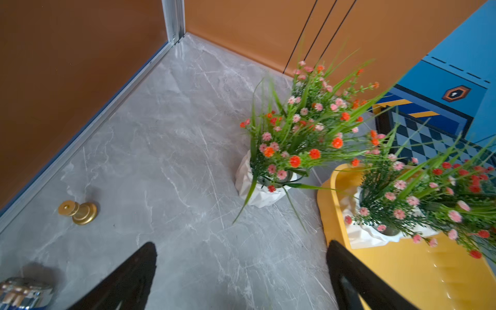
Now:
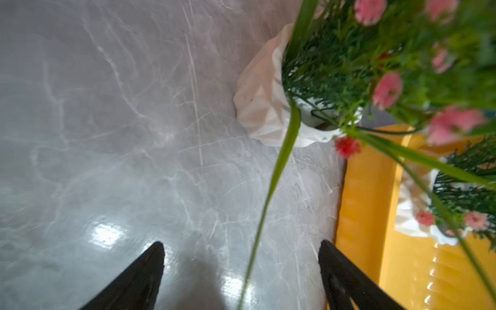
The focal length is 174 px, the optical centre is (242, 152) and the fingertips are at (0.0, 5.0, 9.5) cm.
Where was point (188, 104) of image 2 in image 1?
[211, 194]
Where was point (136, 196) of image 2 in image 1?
[188, 255]
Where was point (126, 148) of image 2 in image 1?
[181, 226]
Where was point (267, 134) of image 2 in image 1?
[254, 198]
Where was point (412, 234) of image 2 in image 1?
[372, 243]
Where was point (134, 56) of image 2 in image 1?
[183, 177]
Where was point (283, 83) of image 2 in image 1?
[252, 172]
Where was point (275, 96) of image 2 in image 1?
[250, 178]
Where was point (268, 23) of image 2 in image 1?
[245, 144]
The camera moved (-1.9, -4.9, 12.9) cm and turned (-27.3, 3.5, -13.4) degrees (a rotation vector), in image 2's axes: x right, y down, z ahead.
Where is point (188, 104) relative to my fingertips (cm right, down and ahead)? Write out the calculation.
In image 1: (211, 194)
Lens distortion: small
With the camera's turn undone = (211, 194) rotated by (27.3, -3.5, 13.4) degrees = (200, 100)
Shift in x = 200 - 188 = 12 px
Pixels from centre = 200 - 242 = -42 px
Depth = (focal length × move right - pixels from centre × move ahead) / shift = (174 × (-1.9) - (-42) × 12.9) / 12 = (-330.6 - (-541.8)) / 12 = 211.2 / 12 = 17.6 cm
Right of the camera ≈ -5.5 cm
Down from the camera ≈ -4.5 cm
Offset = (right, down, depth) - fingertips = (-5.5, -4.5, 17.6) - (0.0, 5.0, 9.5) = (-5.5, -9.5, 8.1) cm
Between the fingers? no
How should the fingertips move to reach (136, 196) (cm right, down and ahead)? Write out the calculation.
In image 1: (188, 255)
Lens distortion: small, but non-square pixels can throw off triangulation
Depth ≈ 15.6 cm
Right of the camera ≈ -9.6 cm
Down from the camera ≈ 3.7 cm
Offset = (right, down, depth) - fingertips = (-9.6, 3.7, 15.6) - (0.0, 5.0, 9.5) = (-9.6, -1.3, 6.1) cm
Between the fingers? no
